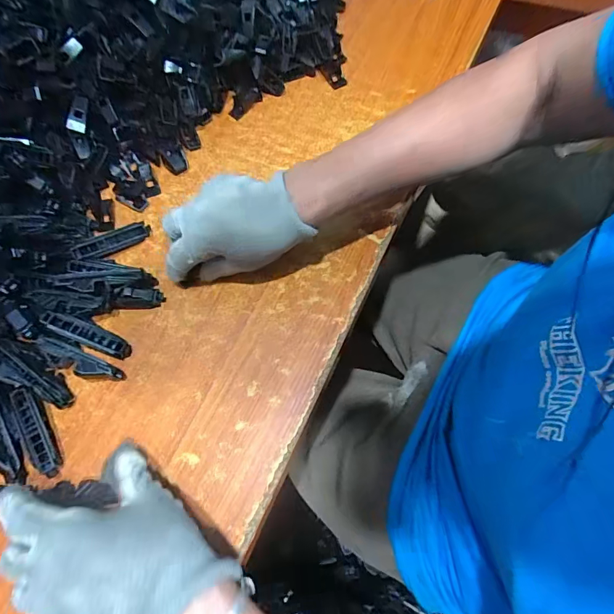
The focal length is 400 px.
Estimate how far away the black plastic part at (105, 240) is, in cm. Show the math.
Opposite edges: (73, 256), (150, 227)
Real size ≈ 8.4 cm
Size in pixels = sqrt((150 - 73)^2 + (256 - 227)^2) = 82 px
Distance from the camera = focal length * real size / size in pixels = 400 * 8.4 / 82 = 41.0 cm
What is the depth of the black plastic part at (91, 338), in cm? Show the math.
Opposite edges: (42, 314), (131, 352)
Real size ≈ 8.9 cm
Size in pixels = sqrt((131 - 42)^2 + (352 - 314)^2) = 97 px
Distance from the camera = focal length * real size / size in pixels = 400 * 8.9 / 97 = 36.7 cm
